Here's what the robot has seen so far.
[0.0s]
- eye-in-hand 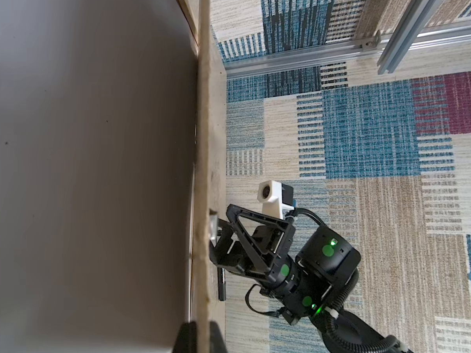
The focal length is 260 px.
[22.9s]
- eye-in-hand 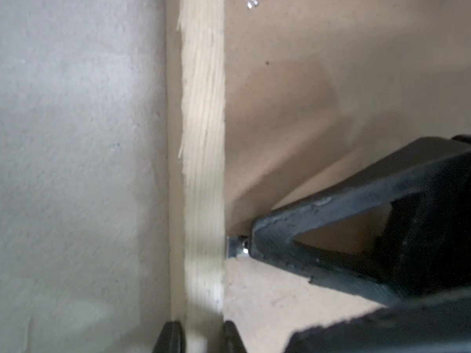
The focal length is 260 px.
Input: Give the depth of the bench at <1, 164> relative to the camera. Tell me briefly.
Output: It's about 7.1 cm away.
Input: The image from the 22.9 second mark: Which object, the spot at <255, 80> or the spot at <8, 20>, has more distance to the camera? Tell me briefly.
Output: The spot at <255, 80> is the more distant one.
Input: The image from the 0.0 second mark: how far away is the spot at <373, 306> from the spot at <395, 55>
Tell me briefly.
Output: I get 51.1 cm.
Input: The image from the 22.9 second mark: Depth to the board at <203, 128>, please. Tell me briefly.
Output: The camera is 7.8 cm from the board at <203, 128>.
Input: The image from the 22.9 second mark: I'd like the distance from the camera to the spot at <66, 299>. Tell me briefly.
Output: Roughly 8.2 cm from the viewpoint.
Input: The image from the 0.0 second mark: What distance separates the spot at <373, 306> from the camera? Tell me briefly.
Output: 62.4 cm or so.
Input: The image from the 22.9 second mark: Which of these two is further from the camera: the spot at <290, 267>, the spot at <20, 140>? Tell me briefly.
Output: Farther: the spot at <290, 267>
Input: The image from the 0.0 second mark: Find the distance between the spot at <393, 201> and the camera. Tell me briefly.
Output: 65.2 cm, roughly.
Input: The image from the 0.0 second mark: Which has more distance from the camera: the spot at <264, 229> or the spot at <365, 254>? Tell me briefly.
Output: That's the spot at <365, 254>.
